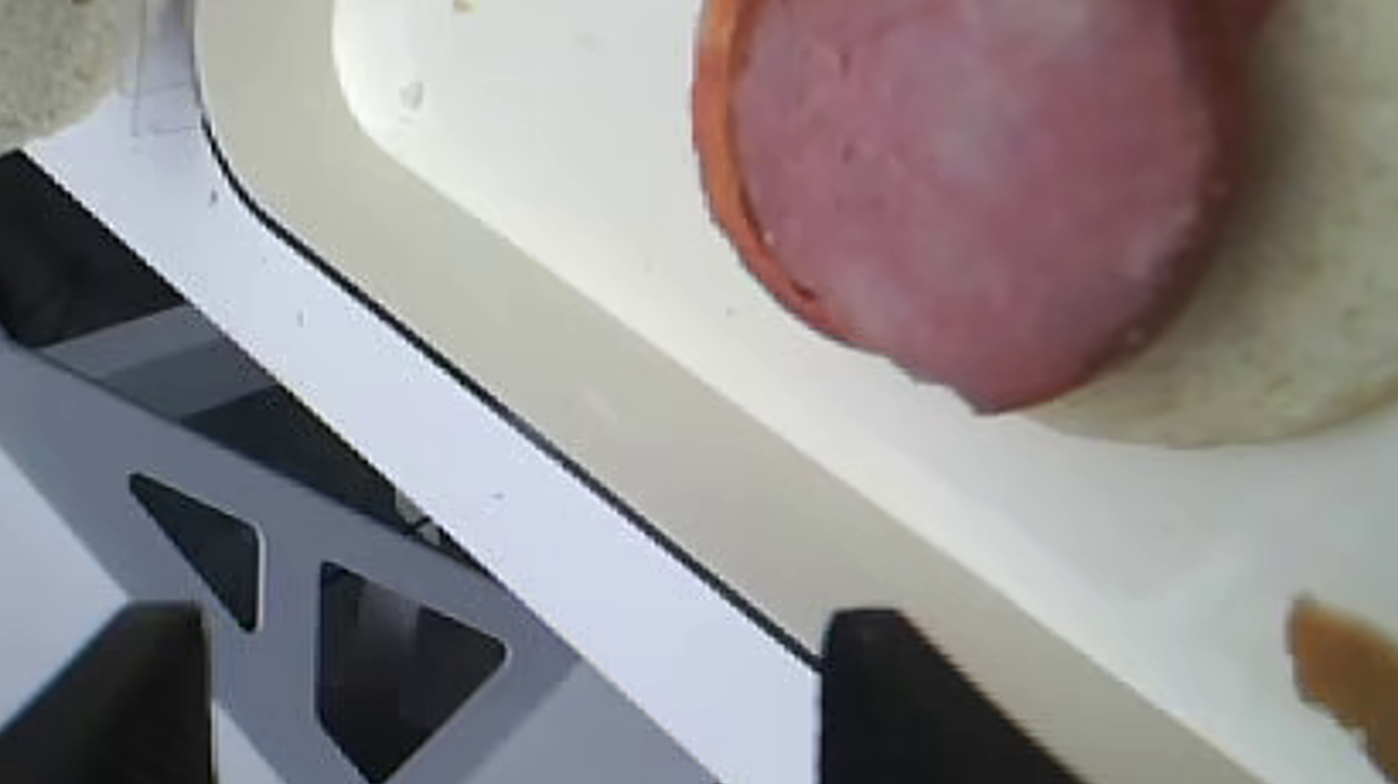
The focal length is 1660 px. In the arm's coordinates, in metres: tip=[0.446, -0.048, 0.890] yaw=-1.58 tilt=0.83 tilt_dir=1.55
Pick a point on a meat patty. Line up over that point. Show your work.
Meat patty: at (983, 124)
Going straight down, the gripper lands at: (1191, 360)
Error right in the image ≈ -0.014 m
Error up in the image ≈ 0.028 m
Image right, in the arm's axes = (cos(yaw), sin(yaw)) = (cos(-1.58), sin(-1.58)) = (-0.009, -1.000)
Image up, in the arm's axes = (-sin(yaw), cos(yaw)) = (1.000, -0.009)
Move = error right * image right + error up * image up = -0.014 * (-0.009, -1.000) + 0.028 * (1.000, -0.009) = (0.028, 0.014) m
Target = tip + move = (0.446, -0.048) + (0.028, 0.014) = (0.474, -0.034) m
Length of the move = sqrt(0.028^2 + 0.014^2) = 0.031 m
Lined up already (within 0.02 m)? 0.031 >= 0.02, so no
